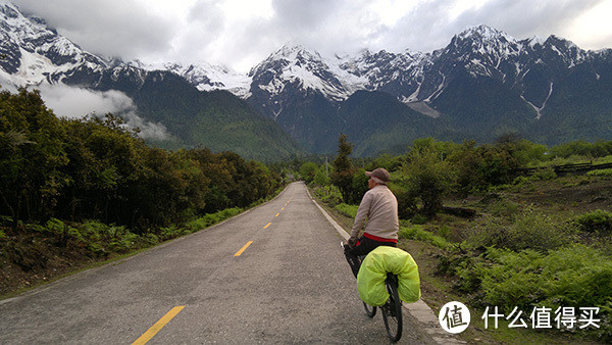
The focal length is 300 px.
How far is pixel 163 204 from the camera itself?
17.0 meters

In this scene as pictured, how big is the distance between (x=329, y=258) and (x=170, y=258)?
4.63m

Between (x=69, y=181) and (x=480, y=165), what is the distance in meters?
40.1

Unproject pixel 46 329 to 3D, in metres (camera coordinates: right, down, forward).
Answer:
(-3.55, 2.14, 4.06)

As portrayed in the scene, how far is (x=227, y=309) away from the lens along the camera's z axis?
4.49 meters

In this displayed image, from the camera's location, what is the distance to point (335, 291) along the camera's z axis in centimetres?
521

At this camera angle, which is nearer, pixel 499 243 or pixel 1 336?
pixel 1 336

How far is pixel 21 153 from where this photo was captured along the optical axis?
8.03 meters

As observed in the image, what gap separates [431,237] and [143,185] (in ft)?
44.5

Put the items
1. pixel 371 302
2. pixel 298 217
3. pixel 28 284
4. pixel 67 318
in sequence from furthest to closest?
pixel 298 217 > pixel 28 284 > pixel 67 318 > pixel 371 302

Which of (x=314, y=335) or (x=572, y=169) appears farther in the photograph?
(x=572, y=169)

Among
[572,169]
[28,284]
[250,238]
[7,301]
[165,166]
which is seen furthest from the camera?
[572,169]

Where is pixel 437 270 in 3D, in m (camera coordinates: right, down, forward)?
(2.93, 2.20, 6.65)

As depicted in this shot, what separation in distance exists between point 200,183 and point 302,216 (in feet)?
24.6

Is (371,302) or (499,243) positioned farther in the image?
(499,243)

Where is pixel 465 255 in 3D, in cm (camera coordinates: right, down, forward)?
(348, 181, 647)

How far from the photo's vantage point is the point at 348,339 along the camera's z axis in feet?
11.7

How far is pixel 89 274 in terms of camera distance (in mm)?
7266

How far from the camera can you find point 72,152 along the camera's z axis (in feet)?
33.8

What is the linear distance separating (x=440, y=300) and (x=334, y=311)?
1.96 m

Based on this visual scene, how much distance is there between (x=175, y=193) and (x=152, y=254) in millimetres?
8086

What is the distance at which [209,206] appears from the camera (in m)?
29.6

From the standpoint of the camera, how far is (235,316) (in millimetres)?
4230
